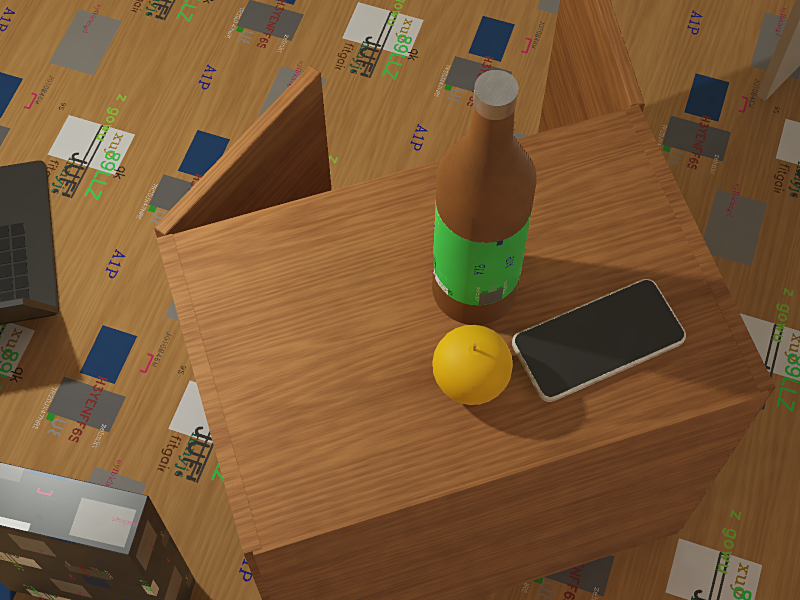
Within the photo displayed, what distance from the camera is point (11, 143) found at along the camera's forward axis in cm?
173.8

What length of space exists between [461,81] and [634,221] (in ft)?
2.08

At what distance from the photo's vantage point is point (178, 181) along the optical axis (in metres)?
1.71

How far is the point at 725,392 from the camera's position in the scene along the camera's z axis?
1129 mm

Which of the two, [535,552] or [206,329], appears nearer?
[206,329]

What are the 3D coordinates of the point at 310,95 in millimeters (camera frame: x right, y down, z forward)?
(-87, -199, 1288)

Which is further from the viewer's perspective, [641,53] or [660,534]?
[641,53]

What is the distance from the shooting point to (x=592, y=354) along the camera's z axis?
1135 millimetres

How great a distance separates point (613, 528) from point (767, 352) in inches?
14.12

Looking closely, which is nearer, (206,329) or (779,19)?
(206,329)

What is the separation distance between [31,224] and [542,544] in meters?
0.77

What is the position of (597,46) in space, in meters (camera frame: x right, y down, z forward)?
(0.200, -0.257, 1.341)

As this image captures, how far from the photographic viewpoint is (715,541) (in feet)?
4.92

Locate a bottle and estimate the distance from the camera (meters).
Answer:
(483,209), 0.984 meters

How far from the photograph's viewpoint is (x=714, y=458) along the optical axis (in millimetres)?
1261

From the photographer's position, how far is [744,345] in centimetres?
114.8

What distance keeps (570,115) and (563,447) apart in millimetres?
524

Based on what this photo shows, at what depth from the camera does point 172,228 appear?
120.2 cm
